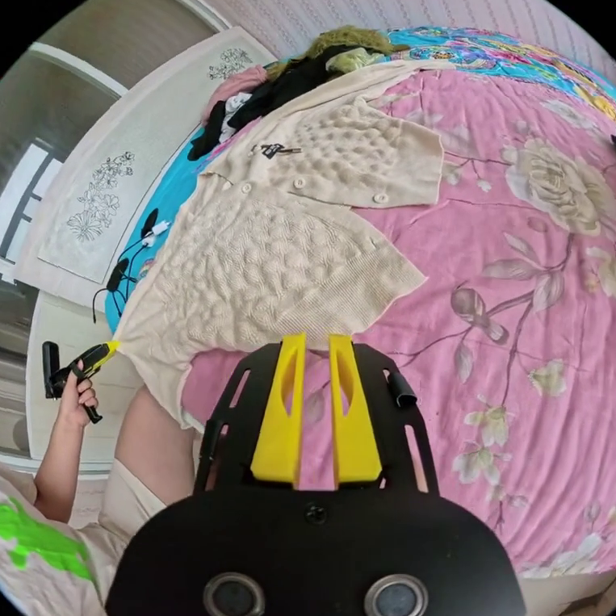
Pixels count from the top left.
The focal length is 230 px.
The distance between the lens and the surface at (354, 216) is 0.226 m.
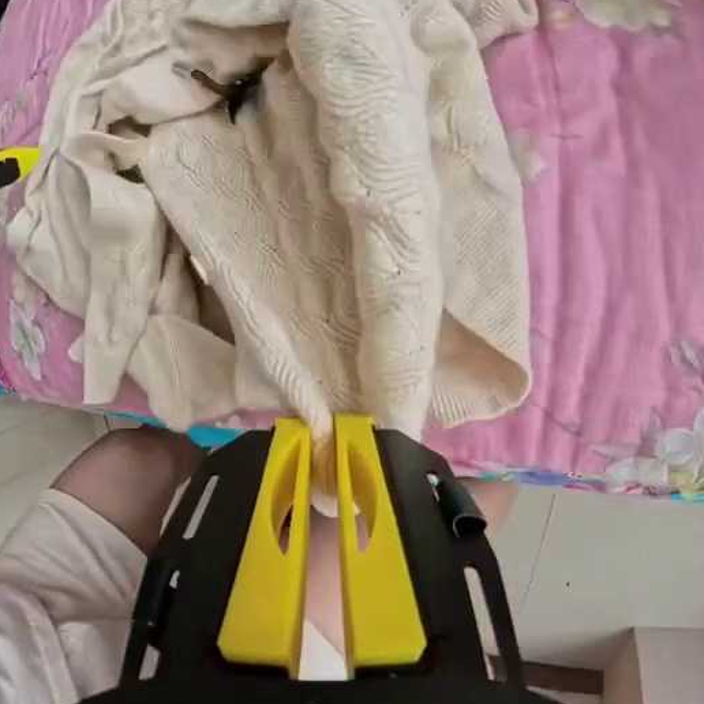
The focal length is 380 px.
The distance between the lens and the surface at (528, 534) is 0.732 m.
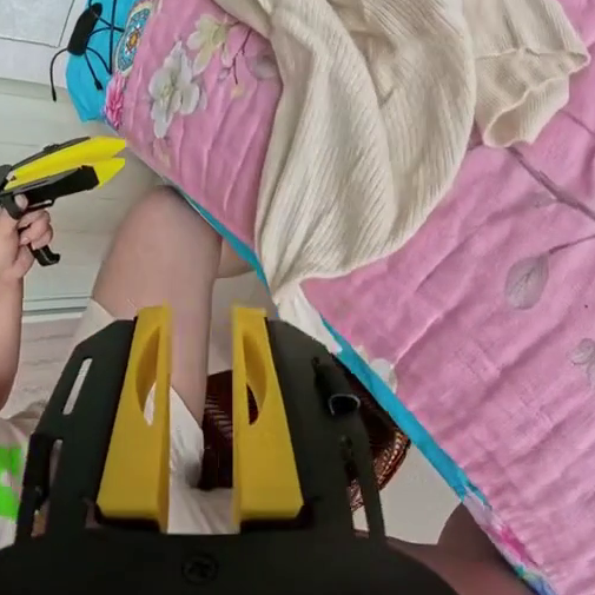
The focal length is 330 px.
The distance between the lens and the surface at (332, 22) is 0.177 m.
